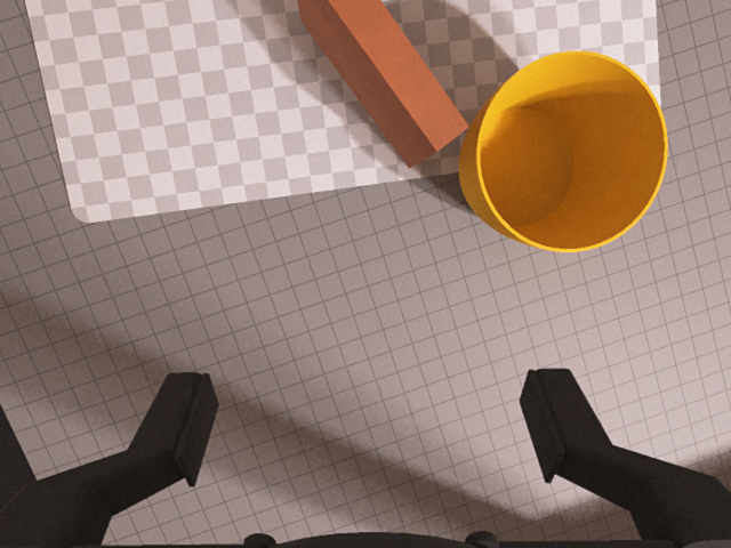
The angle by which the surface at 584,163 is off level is 75°.
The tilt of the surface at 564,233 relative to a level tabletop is 82°.
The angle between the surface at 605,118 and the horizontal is 82°.
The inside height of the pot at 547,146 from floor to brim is 0.099 m.
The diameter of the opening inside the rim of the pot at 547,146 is 0.133 m.
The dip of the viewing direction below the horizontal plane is 82°.
